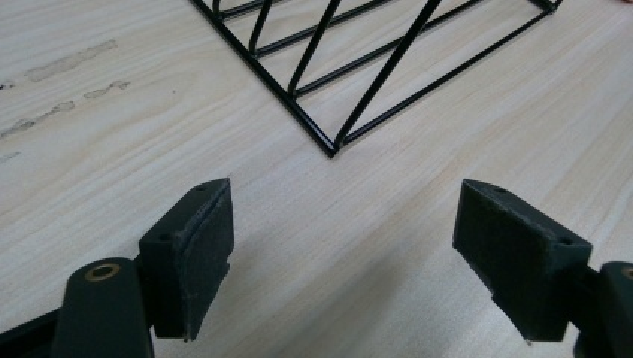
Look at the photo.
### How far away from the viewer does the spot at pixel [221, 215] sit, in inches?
3.3 inches

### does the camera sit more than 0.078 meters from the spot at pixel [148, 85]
yes

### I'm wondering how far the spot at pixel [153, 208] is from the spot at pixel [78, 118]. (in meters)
0.054 meters

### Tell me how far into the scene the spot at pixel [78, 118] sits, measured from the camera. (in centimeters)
13.5 centimeters

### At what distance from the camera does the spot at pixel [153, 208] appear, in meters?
0.122 meters

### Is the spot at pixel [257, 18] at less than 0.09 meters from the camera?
no

